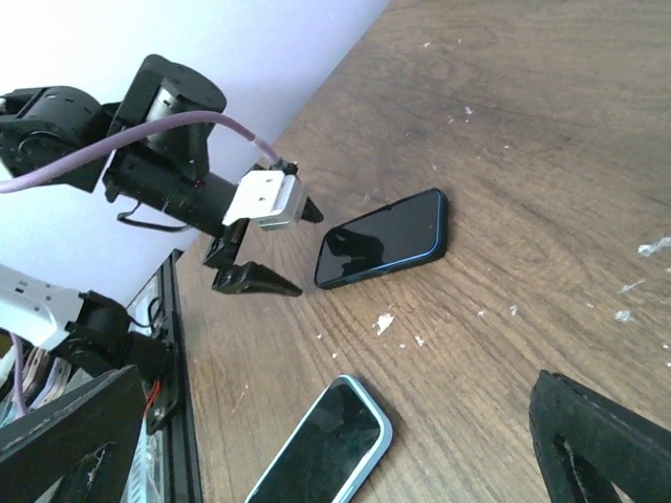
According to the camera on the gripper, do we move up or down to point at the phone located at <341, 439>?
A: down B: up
A
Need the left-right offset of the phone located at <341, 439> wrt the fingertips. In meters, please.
right by 0.002 m
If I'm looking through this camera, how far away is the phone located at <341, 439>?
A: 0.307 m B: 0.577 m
A
